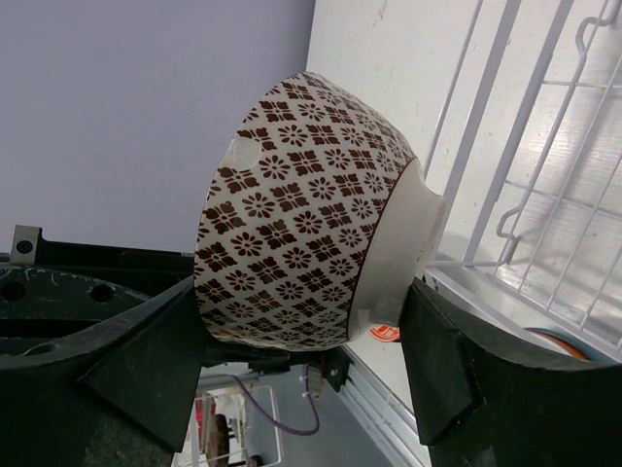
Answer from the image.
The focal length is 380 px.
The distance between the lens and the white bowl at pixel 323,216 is 11.1 cm.
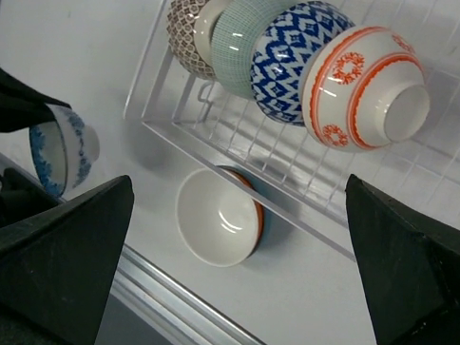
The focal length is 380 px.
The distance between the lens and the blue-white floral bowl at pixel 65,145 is 42.4 cm.
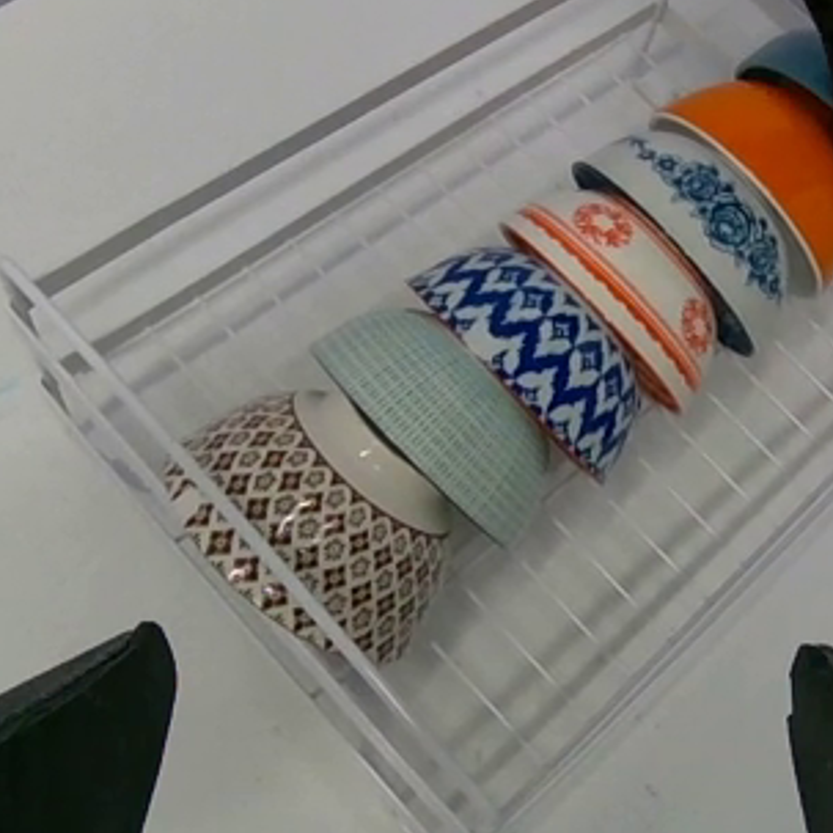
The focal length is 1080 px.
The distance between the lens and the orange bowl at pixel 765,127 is 46.6 cm.
